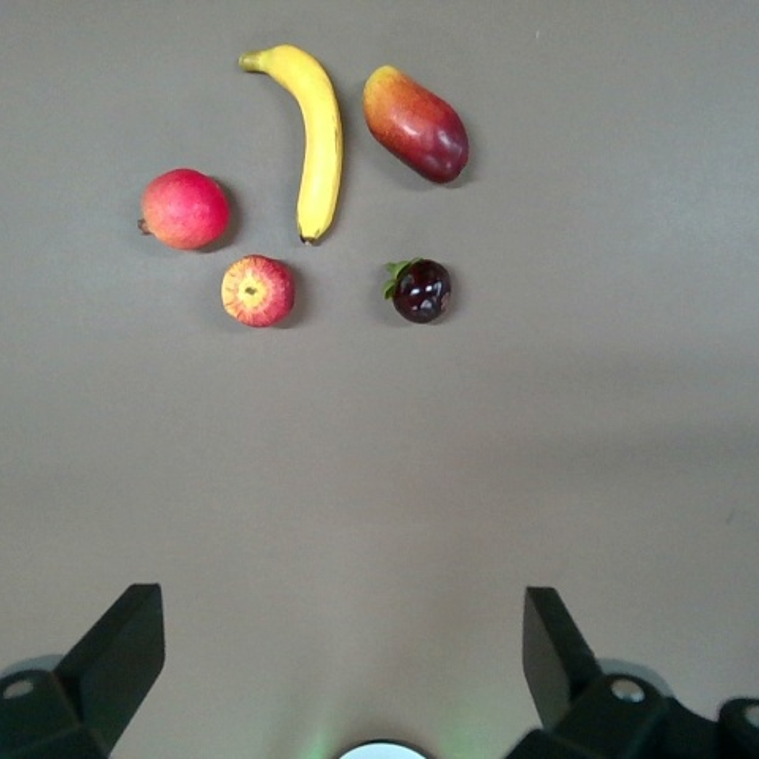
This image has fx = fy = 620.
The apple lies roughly 0.448 meters from the fingertips.
